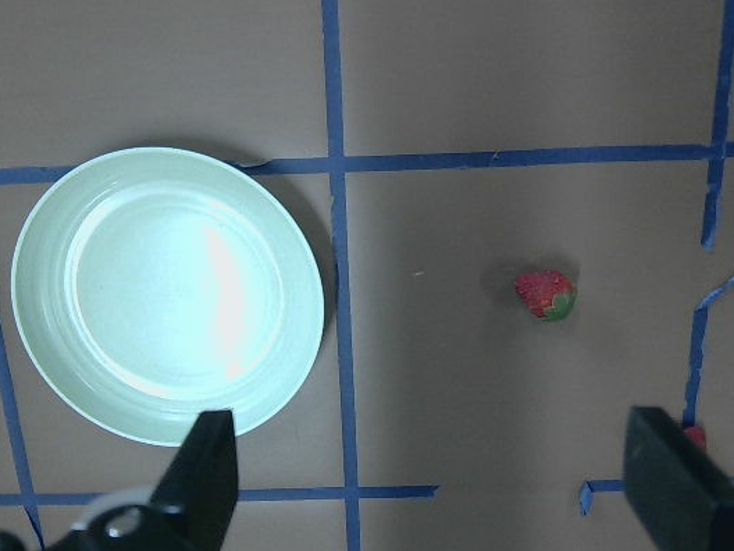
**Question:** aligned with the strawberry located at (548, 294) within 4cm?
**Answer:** no

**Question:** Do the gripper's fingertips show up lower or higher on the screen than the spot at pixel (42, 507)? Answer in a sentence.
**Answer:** The gripper's fingertips are higher in the photo.

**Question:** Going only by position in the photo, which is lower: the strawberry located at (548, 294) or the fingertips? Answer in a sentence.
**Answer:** In the photo, the fingertips appear lower than the strawberry located at (548, 294).

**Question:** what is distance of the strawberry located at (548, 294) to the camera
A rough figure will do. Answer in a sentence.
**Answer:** Looking through the camera, the strawberry located at (548, 294) is about 40cm away.

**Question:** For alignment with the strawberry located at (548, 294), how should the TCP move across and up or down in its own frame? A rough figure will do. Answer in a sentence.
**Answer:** The in-plane displacement from the gripper axis to the strawberry located at (548, 294) amounts to 9cm right and 3cm down.

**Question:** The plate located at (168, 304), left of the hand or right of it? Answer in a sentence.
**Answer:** The lateral correction needed for the plate located at (168, 304) is to the left.

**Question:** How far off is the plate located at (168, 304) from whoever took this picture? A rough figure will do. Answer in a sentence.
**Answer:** The plate located at (168, 304) has a depth from the camera of 43cm.

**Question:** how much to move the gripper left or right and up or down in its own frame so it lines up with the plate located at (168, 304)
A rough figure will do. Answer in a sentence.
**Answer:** To center the plate located at (168, 304) on the tool axis, the gripper moves 16cm left and 4cm down.

